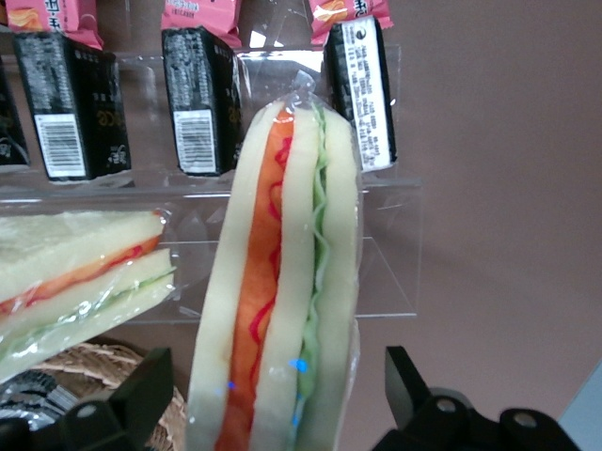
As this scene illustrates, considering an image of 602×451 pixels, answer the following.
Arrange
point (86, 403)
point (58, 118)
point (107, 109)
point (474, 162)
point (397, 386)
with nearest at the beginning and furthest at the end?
point (86, 403) < point (397, 386) < point (58, 118) < point (107, 109) < point (474, 162)

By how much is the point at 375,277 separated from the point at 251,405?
0.819 feet

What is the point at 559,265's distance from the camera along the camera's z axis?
349mm

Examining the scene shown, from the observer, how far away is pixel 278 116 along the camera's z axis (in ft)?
0.532

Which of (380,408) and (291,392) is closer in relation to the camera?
(291,392)

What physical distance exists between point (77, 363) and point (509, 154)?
0.430 meters

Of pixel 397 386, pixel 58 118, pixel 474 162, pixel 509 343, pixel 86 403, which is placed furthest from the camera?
pixel 509 343

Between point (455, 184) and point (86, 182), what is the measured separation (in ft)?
0.957

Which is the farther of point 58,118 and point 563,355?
point 563,355

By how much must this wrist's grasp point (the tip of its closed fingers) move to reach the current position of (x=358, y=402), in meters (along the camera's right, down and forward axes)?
(0.067, 0.137, 0.232)

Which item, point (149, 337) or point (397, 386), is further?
point (149, 337)

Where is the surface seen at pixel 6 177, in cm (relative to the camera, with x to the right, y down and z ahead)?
(-19.1, -3.1, 23.0)

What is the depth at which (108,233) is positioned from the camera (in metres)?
0.168

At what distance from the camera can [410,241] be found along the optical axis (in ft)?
1.129

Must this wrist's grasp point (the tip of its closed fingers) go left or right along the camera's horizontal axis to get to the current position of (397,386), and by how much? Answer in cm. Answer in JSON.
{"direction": "right", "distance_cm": 4.0}

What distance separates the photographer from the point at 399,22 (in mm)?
300

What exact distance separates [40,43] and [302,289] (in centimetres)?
17.7

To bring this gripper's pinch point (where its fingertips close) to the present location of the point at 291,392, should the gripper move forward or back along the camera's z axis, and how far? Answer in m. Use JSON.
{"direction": "back", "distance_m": 0.043}

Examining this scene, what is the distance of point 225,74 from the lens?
7.58 inches

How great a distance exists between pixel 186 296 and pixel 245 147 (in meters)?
0.097

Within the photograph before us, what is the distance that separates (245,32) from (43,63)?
16.4cm

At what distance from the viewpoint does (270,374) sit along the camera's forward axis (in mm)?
114

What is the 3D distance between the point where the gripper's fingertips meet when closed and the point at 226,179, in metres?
0.098

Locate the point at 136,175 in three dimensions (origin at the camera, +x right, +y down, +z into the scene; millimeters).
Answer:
(-148, -45, 316)

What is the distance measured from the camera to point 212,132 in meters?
0.187

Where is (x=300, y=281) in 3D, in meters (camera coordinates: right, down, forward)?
(-0.002, 0.020, 0.128)

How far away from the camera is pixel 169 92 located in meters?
0.183
